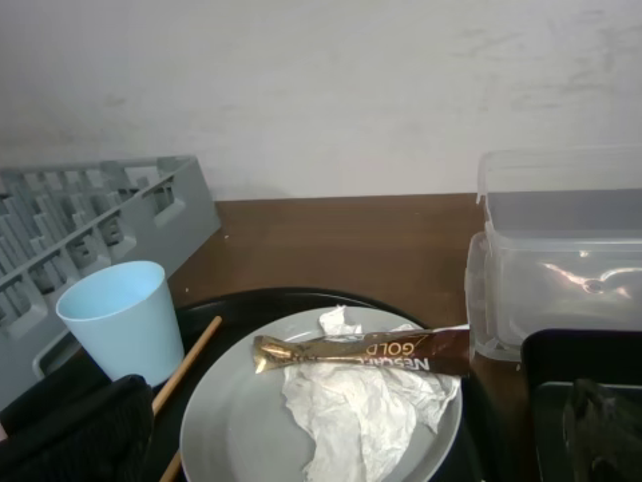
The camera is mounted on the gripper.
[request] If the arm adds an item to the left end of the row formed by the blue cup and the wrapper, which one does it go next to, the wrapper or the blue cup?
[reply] the blue cup
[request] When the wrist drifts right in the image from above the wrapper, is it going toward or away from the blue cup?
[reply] away from
